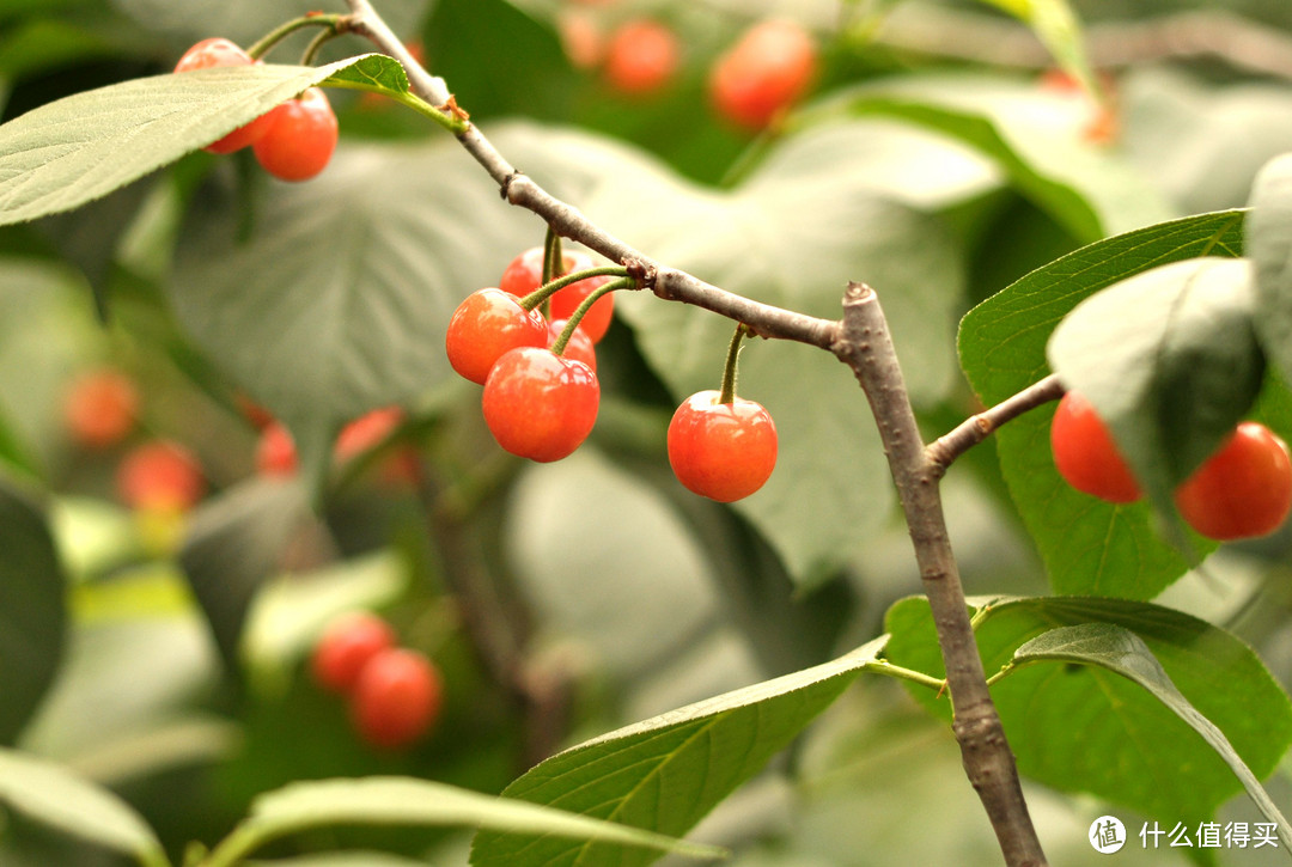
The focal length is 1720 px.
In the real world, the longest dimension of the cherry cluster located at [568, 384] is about 4 centimetres.
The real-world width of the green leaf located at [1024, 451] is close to 4 centimetres.
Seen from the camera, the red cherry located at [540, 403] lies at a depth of 20 centimetres.
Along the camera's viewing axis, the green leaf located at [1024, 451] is 22 centimetres out.
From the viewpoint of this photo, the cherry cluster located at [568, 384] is 20 centimetres away.
